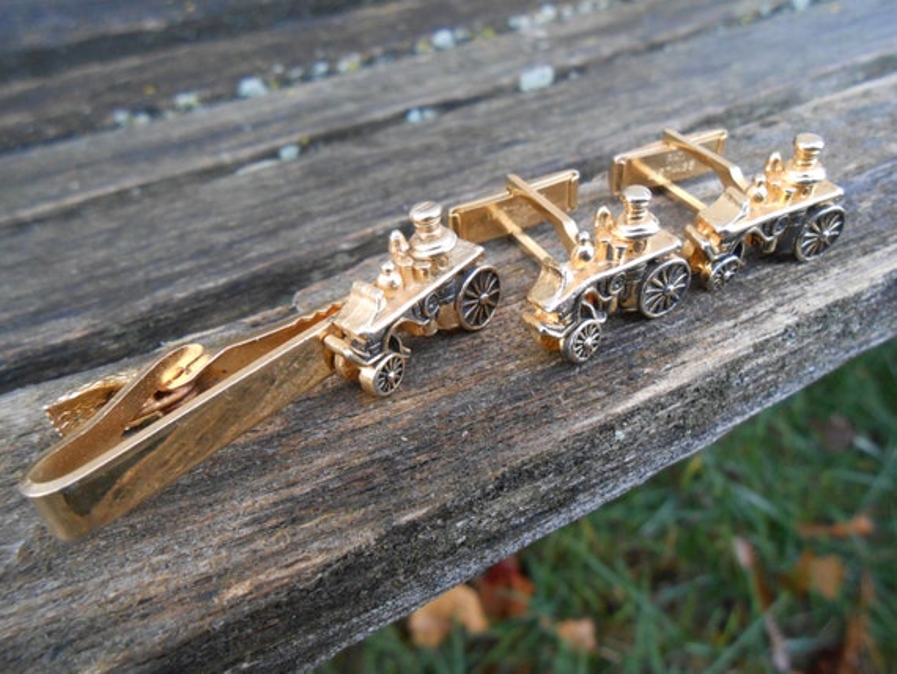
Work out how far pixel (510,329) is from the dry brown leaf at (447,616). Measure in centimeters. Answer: 19.9 centimeters
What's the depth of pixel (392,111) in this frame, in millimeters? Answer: 529 millimeters
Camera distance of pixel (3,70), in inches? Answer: 21.4 inches
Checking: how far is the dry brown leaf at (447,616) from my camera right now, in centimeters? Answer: 55.0 centimeters
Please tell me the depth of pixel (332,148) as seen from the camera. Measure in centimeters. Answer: 51.0 centimeters
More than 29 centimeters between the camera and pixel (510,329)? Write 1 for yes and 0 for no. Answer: 1
